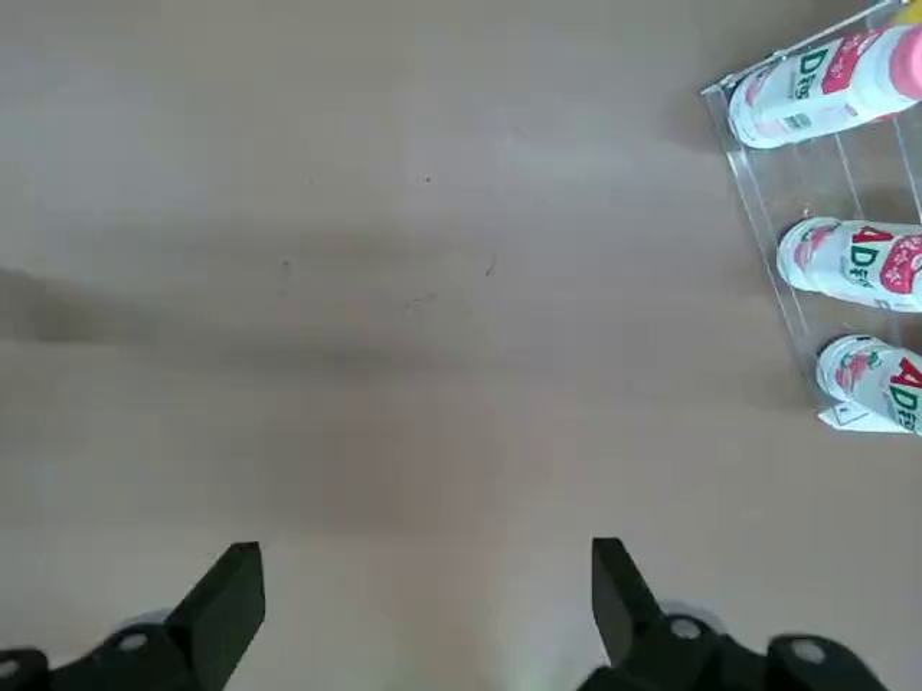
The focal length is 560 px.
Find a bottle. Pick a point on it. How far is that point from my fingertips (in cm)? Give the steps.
Where the fingertips would meet: at (432, 543), depth ≈ 15.6 cm
Bottle: at (856, 79), depth ≈ 33.5 cm
Ahead = object depth − fingertip depth = 33.5 − 15.6 = 17.9 cm
Right of the fingertips ≈ 24.6 cm
Down from the fingertips ≈ -21.7 cm
Distance = √(ahead² + right² + down²) = √(17.9² + 24.6² + (-21.7)²) = 37.4 cm
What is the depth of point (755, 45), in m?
0.473
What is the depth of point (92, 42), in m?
0.476
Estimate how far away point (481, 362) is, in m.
0.549
